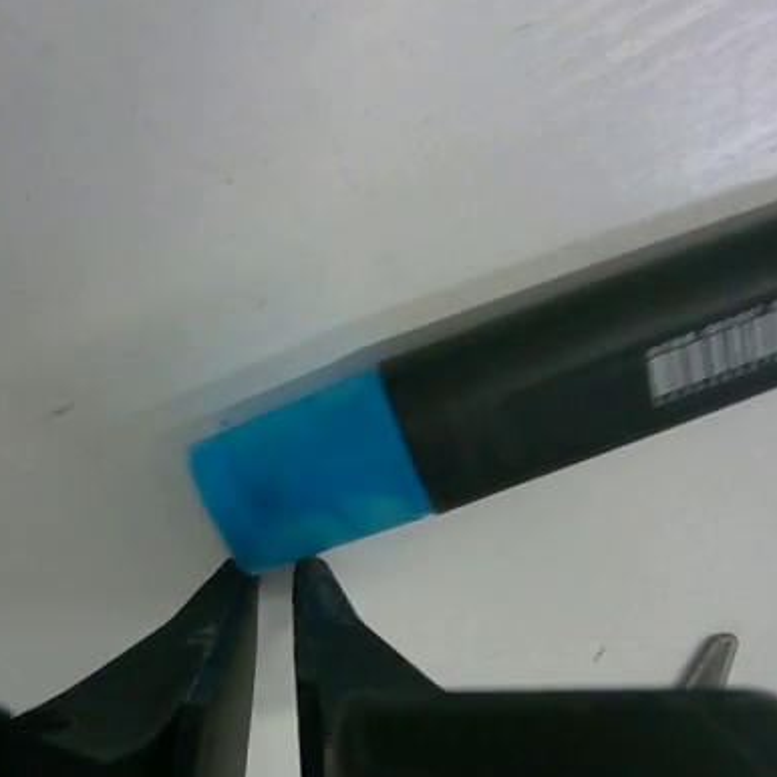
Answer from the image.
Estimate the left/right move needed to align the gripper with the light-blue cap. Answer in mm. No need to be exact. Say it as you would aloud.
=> seven millimetres to the right
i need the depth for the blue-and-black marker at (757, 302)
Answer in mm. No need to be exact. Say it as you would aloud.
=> one hundred six millimetres
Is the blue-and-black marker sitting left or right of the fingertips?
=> right
